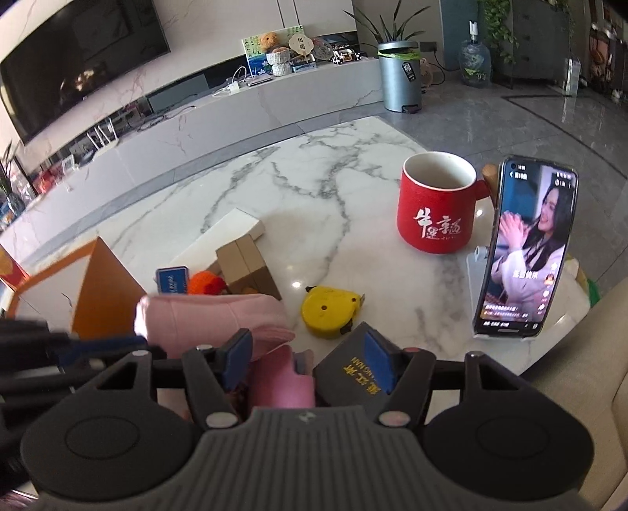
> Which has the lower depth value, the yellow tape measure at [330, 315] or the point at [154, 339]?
point at [154, 339]
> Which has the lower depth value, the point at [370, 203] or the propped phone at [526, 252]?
propped phone at [526, 252]
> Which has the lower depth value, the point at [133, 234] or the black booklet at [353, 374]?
black booklet at [353, 374]
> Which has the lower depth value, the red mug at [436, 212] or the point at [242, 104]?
red mug at [436, 212]
